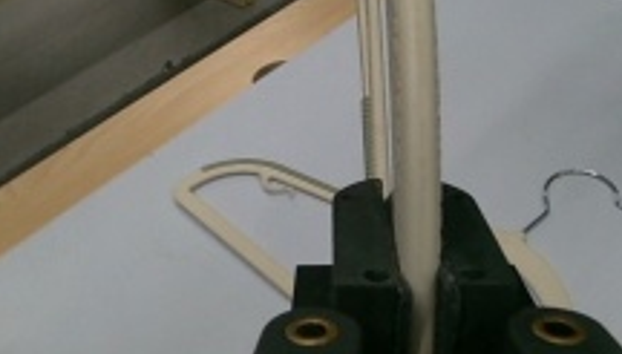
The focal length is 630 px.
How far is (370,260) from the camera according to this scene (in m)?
0.08

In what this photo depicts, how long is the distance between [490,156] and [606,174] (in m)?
0.08

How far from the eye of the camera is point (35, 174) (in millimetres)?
526

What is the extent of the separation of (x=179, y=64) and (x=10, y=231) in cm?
123.3

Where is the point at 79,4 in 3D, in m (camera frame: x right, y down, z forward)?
(-0.717, -0.534, 1.971)

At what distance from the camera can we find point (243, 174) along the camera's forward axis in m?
0.46

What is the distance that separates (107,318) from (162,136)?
0.628 ft

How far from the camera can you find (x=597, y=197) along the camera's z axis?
0.40m

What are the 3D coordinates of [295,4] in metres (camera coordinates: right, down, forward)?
(-0.016, -0.180, 0.657)

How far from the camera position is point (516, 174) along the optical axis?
424 millimetres

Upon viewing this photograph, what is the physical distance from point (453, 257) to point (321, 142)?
1.296ft

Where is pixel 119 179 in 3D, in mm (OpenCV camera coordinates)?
(-144, 2, 478)

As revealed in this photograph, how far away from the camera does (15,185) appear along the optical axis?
521 millimetres

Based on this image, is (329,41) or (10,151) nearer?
(329,41)

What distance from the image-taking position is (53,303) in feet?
1.33

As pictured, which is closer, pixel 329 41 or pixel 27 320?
pixel 27 320

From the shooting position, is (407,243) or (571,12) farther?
(571,12)

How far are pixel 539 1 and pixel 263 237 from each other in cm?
34.5

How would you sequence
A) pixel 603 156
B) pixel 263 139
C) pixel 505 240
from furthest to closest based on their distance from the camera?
pixel 263 139 → pixel 603 156 → pixel 505 240

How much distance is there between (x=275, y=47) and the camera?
60.6 centimetres

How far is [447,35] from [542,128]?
0.14 m

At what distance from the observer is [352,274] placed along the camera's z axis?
0.08m

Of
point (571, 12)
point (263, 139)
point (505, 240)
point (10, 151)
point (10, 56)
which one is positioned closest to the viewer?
point (505, 240)
